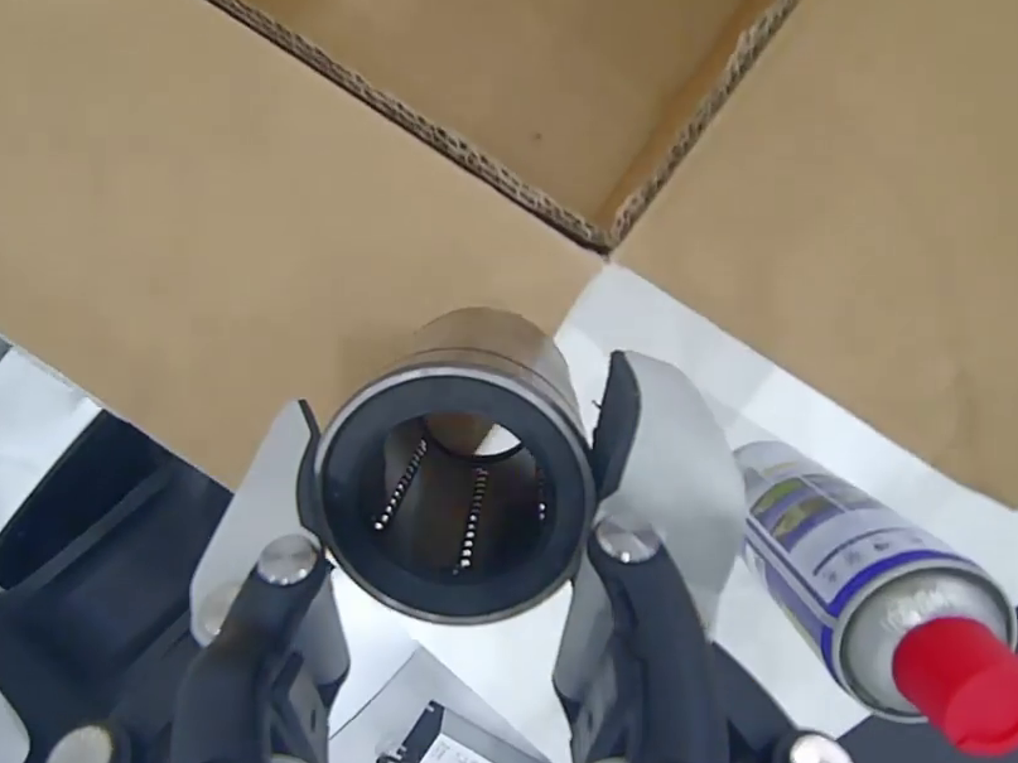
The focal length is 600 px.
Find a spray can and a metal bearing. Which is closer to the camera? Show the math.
Spray can: at (820, 554), depth ≈ 24.1 cm
Metal bearing: at (492, 357), depth ≈ 10.5 cm
Compare the depths: 10.5 < 24.1
Closer to the camera: metal bearing
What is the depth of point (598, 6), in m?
0.306
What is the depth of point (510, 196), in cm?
18.5
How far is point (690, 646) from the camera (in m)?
0.075
